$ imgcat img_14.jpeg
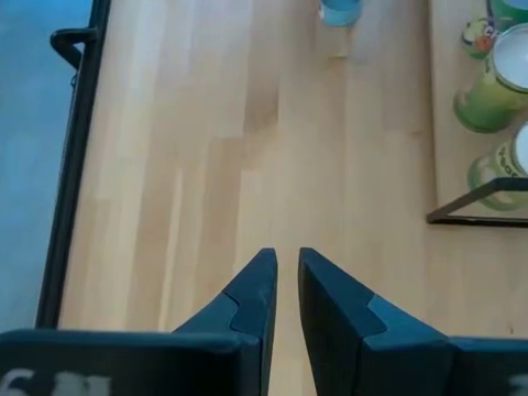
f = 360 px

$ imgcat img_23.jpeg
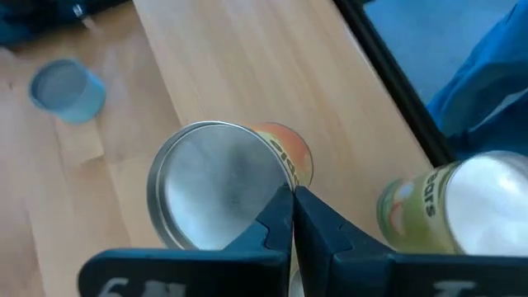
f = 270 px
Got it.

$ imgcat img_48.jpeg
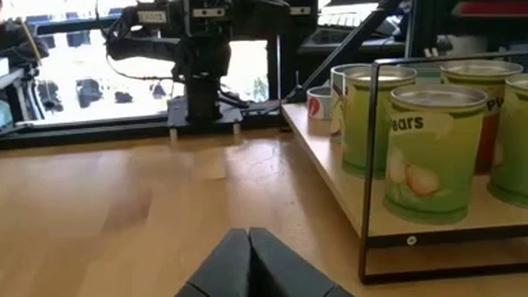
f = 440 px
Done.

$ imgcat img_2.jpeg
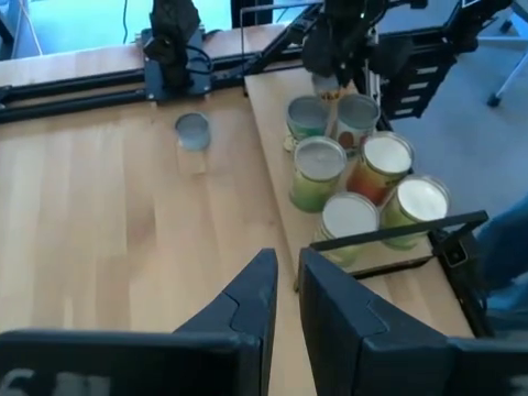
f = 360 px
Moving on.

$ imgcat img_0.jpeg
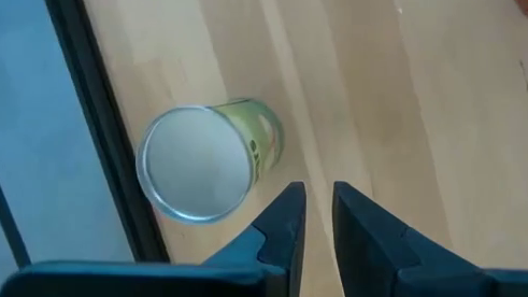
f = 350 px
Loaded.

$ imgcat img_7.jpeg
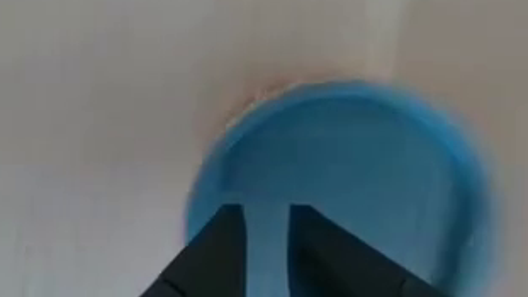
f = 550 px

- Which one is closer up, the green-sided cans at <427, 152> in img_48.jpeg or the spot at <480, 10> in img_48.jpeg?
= green-sided cans at <427, 152> in img_48.jpeg
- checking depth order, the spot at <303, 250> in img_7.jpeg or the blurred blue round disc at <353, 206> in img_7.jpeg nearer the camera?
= spot at <303, 250> in img_7.jpeg
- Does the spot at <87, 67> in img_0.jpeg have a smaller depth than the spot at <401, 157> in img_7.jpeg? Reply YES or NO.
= NO
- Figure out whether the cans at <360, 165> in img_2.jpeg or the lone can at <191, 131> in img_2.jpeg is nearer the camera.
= cans
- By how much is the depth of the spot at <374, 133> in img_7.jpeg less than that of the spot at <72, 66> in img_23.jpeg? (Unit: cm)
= 15.2
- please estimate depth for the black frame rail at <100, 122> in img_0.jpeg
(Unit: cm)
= 30.2
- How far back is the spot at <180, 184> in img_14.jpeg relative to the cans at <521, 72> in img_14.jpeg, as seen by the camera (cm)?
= 16.6
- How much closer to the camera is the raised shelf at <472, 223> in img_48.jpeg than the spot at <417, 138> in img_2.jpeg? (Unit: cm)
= 135.3
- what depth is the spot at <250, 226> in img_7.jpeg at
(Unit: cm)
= 14.4
